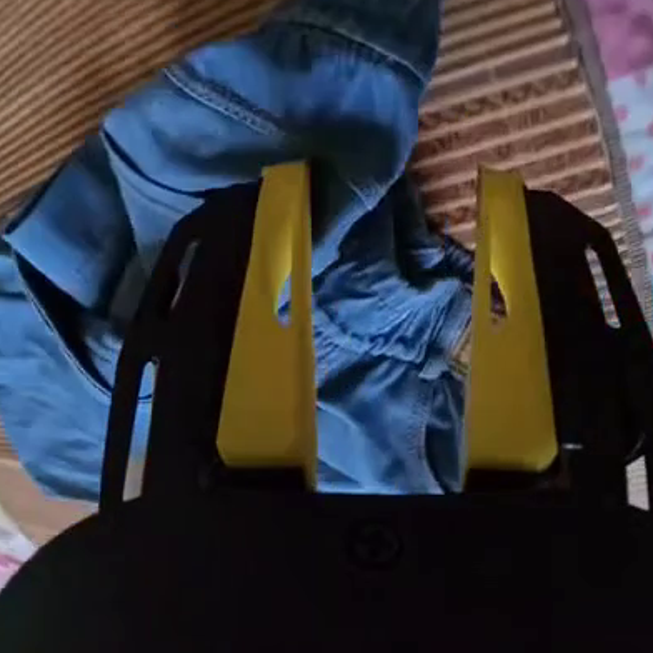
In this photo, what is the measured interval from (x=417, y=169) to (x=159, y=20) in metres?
0.17

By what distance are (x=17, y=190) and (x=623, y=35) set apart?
0.43m

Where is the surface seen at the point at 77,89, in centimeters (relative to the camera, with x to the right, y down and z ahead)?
(-17.3, -14.3, 26.7)

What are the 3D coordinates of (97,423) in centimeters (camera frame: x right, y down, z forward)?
(-19.7, 9.3, 39.8)

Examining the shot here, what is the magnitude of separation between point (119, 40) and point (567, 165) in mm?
271

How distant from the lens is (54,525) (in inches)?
22.19

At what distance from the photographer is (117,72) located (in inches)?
9.88

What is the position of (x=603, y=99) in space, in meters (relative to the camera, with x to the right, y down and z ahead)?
(0.133, -0.102, 0.181)

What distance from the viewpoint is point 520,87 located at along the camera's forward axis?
0.19 metres

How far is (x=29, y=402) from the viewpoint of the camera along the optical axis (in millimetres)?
436

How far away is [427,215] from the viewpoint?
0.770 feet

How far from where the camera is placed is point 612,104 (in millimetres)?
182

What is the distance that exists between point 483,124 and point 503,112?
0.01 meters

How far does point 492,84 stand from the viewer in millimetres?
192

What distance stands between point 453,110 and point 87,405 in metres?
0.37

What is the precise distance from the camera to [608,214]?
0.21 metres

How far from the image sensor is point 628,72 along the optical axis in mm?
175
